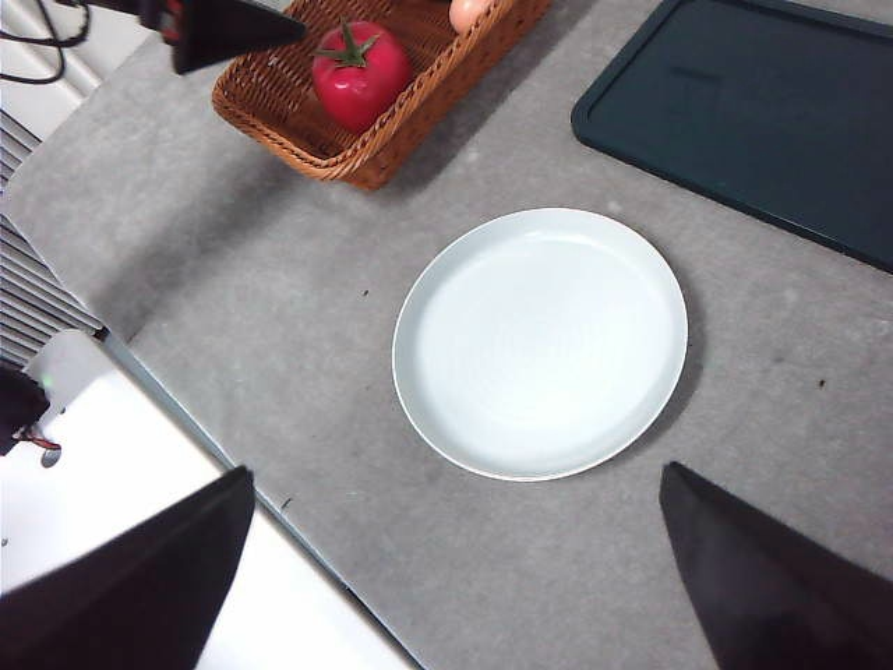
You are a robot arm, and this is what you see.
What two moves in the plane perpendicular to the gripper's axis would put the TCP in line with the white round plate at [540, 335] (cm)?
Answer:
right by 5.3 cm, down by 7.6 cm
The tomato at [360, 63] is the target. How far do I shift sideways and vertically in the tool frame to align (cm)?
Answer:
left by 7.1 cm, up by 8.9 cm
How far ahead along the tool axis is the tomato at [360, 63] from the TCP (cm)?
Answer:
40.1 cm
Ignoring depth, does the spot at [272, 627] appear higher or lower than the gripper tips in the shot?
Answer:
lower
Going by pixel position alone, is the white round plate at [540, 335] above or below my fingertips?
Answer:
above
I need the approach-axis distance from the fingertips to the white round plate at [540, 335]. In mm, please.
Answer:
272 mm
